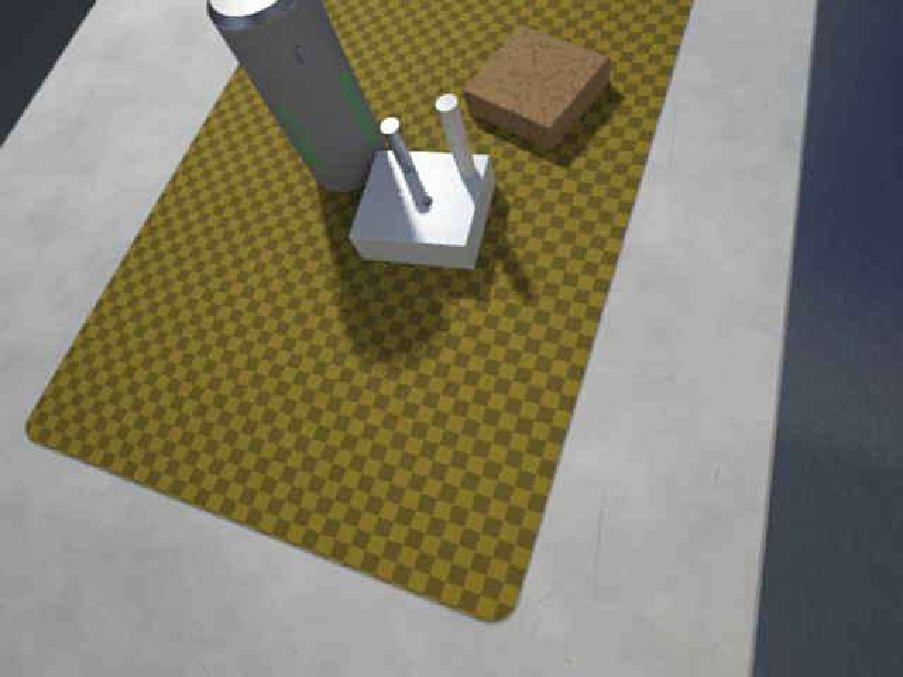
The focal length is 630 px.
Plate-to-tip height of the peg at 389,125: 0.04 metres
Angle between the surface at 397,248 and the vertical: 0°
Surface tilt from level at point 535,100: 0°
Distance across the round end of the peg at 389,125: 0.01 metres
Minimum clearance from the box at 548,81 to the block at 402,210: 0.04 metres
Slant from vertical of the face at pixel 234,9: 88°
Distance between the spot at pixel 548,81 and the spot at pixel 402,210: 0.12 metres
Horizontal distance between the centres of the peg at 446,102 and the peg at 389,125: 0.04 metres
